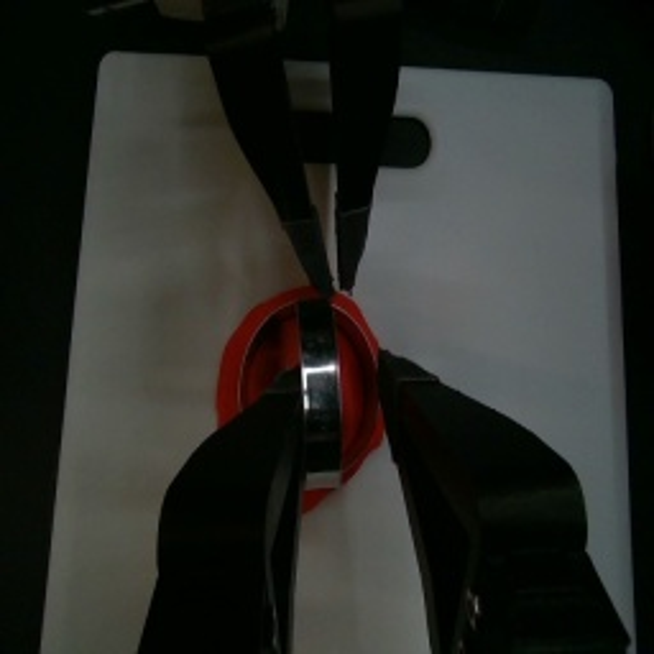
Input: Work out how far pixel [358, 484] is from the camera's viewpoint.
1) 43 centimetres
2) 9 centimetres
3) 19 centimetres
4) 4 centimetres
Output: 3) 19 centimetres
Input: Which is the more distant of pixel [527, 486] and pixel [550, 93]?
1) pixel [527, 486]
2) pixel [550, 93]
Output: 2) pixel [550, 93]
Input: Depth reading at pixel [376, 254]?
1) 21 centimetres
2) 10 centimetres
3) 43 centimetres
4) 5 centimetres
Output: 1) 21 centimetres
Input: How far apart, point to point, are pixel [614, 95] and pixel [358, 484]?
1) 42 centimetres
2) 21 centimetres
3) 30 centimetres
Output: 2) 21 centimetres
